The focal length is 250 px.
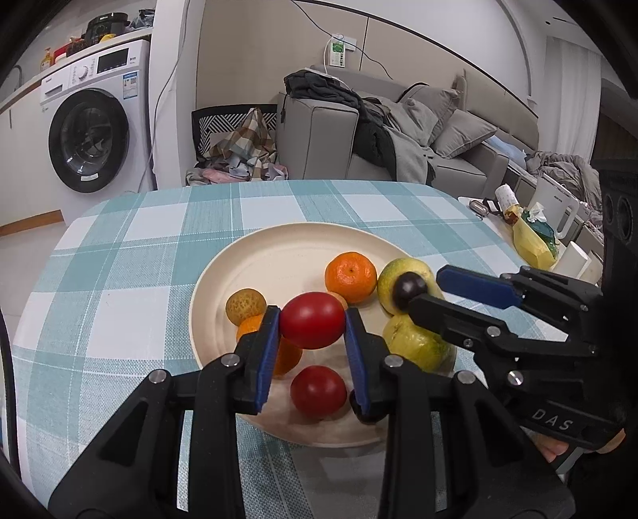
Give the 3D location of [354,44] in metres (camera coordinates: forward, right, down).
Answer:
(1.125, 0.269, -1.300)

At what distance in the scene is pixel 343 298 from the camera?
175 millimetres

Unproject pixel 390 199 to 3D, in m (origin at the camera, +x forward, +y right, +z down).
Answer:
(0.379, 0.128, -0.083)

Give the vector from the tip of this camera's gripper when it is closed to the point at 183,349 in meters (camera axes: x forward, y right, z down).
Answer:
(0.018, -0.092, 0.036)

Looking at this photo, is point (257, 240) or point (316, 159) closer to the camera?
point (257, 240)

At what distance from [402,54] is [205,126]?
1.405m

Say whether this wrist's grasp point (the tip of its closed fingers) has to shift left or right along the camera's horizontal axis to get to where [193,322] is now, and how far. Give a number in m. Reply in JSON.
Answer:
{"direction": "left", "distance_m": 0.075}

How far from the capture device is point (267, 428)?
0.321 ft

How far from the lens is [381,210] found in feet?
1.126

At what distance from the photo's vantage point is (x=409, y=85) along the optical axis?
1.324 meters

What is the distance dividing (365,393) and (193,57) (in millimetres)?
1456

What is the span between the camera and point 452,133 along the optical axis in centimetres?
113.1

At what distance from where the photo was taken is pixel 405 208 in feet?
1.186

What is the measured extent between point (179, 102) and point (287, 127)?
20.86 inches

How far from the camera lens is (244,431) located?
11.3cm

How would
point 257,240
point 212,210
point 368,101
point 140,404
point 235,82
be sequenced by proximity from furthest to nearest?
point 235,82
point 368,101
point 212,210
point 257,240
point 140,404

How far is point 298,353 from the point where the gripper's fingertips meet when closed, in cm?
2.8

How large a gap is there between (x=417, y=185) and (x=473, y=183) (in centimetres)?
102.3

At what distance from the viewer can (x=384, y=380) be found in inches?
2.83

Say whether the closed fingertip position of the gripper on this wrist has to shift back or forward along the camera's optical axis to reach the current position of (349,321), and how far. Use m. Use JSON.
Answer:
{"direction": "back", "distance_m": 0.024}

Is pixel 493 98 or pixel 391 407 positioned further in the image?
pixel 493 98

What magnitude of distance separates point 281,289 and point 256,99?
1465 millimetres

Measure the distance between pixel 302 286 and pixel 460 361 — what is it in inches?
6.07

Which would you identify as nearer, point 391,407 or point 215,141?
point 391,407

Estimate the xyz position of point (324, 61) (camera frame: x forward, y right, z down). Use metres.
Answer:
(1.165, 0.077, -1.142)

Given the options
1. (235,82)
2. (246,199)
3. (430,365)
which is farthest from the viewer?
(235,82)

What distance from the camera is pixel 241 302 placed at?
15.5 centimetres
